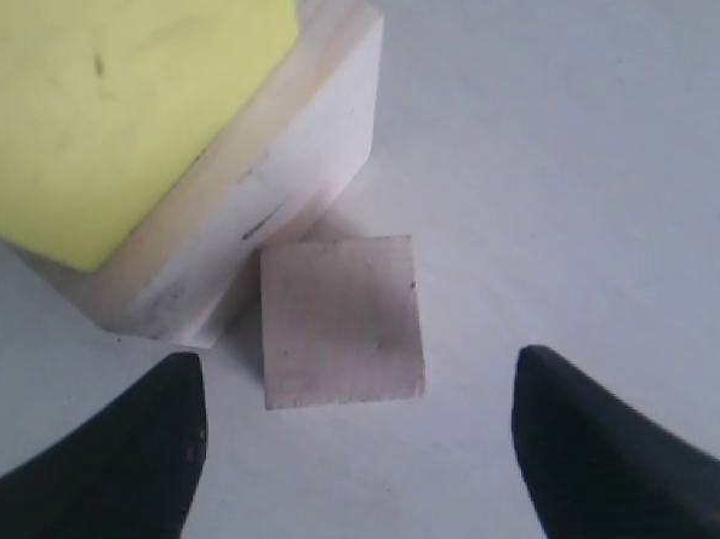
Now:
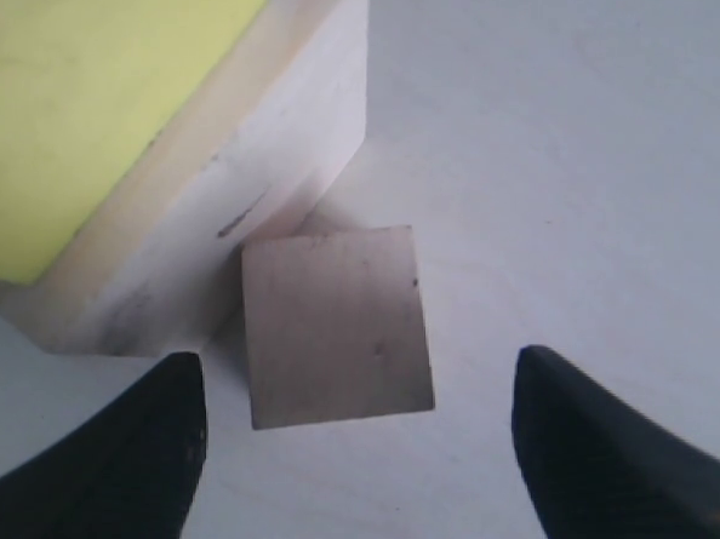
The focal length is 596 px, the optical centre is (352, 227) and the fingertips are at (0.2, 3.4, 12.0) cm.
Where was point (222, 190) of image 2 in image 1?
[251, 199]
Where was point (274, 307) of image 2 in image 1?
[288, 303]
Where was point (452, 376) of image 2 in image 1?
[444, 369]
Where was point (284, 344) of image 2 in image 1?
[296, 335]
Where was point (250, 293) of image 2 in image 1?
[267, 290]
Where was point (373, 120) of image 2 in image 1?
[377, 138]
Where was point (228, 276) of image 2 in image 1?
[245, 275]
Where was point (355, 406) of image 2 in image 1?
[357, 392]
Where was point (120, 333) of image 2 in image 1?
[158, 319]
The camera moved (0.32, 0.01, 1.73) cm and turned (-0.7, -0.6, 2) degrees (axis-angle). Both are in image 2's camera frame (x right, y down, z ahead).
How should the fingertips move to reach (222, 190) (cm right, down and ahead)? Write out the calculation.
Match in image 1: (251, 199)
Lens distortion: small
With the camera's turn undone = (251, 199) rotated by (0.7, 0.6, -2) degrees = (256, 195)
Parallax in x = 256 − 222 = 34 px
Pixels from centre = 256 − 352 = -96 px
Depth = (focal length × move right − pixels from centre × move ahead) / parallax = (596 × 0.32 − (-96) × 1.73) / 34 = (190.72 − (-166.08)) / 34 = 356.8 / 34 = 10.5 cm
Right of the camera = (x − centre x) × depth / focal length = (222 − 352) × 10.5 / 596 = -2.3 cm
Down from the camera = (y − centre y) × depth / focal length = (190 − 227) × 10.5 / 596 = -0.7 cm
From the fingertips = (right, down, depth) − fingertips = (-2.3, -0.7, 10.5) − (0.2, 3.4, 12.0) = (-2.5, -4.1, -1.5) cm
Would the fingertips close on that exact spot? no
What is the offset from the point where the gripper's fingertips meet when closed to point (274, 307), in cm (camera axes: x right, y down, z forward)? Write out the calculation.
Match in image 1: (288, 303)
Lens distortion: small
With the camera's turn undone = (288, 303) rotated by (0.7, 0.6, -2) degrees = (297, 298)
Parallax in x = 297 − 274 = 23 px
Pixels from centre = 297 − 352 = -55 px
Depth = (focal length × move right − pixels from centre × move ahead) / parallax = (596 × 0.32 − (-55) × 1.73) / 23 = (190.72 − (-95.15)) / 23 = 285.87 / 23 = 12.4 cm
Right of the camera = (x − centre x) × depth / focal length = (274 − 352) × 12.4 / 596 = -1.6 cm
Down from the camera = (y − centre y) × depth / focal length = (307 − 227) × 12.4 / 596 = 1.7 cm
From the fingertips = (right, down, depth) − fingertips = (-1.6, 1.7, 12.4) − (0.2, 3.4, 12.0) = (-1.8, -1.7, 0.4) cm
Would the fingertips close on that exact spot? maybe
